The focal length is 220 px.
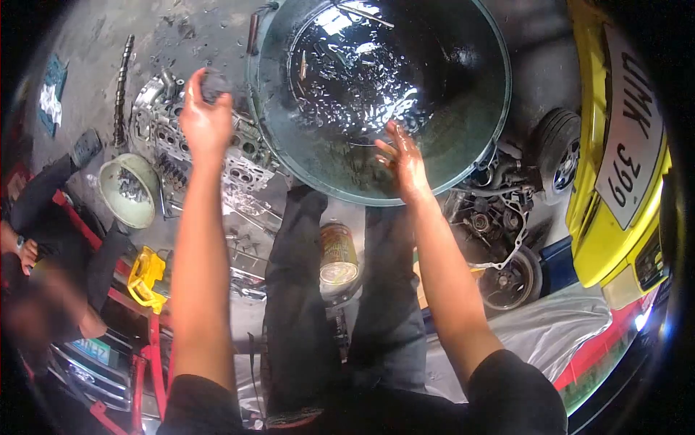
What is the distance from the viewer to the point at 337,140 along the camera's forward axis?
0.631m

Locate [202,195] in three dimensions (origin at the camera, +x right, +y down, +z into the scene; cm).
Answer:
(-16.7, -3.6, 23.6)

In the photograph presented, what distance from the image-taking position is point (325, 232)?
0.929 m

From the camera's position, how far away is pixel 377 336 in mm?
425

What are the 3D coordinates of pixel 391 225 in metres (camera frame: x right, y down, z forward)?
(0.153, 0.001, 0.617)

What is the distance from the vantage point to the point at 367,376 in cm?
38.8

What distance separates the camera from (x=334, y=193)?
0.492 meters

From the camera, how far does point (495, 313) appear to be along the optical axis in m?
1.028

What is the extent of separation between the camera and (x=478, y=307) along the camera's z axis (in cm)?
26.8

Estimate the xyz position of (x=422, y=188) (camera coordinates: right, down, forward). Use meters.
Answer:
(0.136, -0.059, 0.338)

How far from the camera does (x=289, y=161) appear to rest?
0.437m

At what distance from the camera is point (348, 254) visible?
2.742 feet
